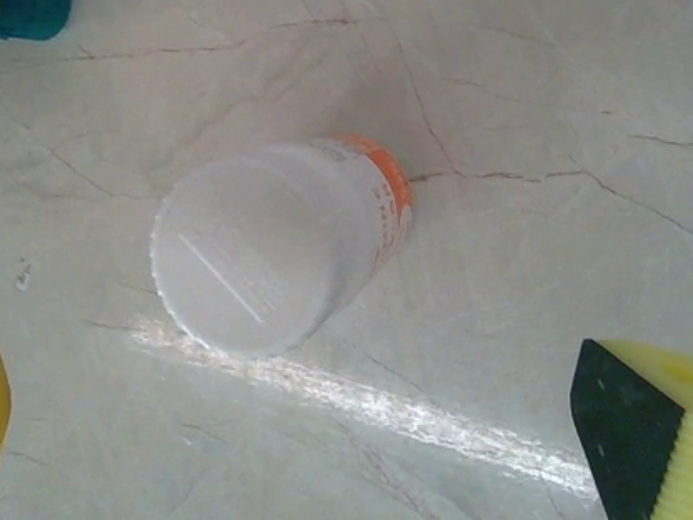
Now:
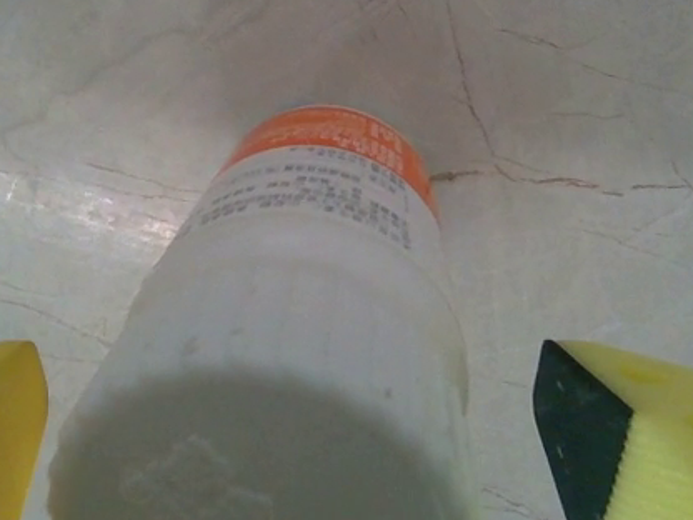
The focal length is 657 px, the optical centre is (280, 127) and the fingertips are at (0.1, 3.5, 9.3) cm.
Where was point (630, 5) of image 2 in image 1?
[519, 54]
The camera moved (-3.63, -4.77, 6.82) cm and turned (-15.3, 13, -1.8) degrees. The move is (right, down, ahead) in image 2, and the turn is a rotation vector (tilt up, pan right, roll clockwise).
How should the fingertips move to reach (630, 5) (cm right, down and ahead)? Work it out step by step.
Match in image 1: (519, 54)
Lens distortion: small
Corrected for the turn = (519, 54) rotated by (15.3, -13, 1.8) degrees = (375, -119)
Disparity in x = 375 − 630 = -255 px
Pixels from centre = 375 − 280 = 95 px
Depth = (focal length × move right − pixels from centre × move ahead) ÷ disparity = (657 × (-3.63) − 95 × 6.82) ÷ (-255) = (-2384.91 − 647.9) ÷ (-255) = -3032.81 ÷ (-255) = 11.9 cm
Right of the camera = (x − centre x) × depth ÷ focal length = (630 − 280) × 11.9 ÷ 657 = 6.3 cm
Down from the camera = (y − centre y) × depth ÷ focal length = (5 − 127) × 11.9 ÷ 657 = -2.2 cm
From the fingertips = (right, down, depth) − fingertips = (6.3, -2.2, 11.9) − (0.1, 3.5, 9.3) = (6.2, -5.7, 2.6) cm
Between the fingers? no
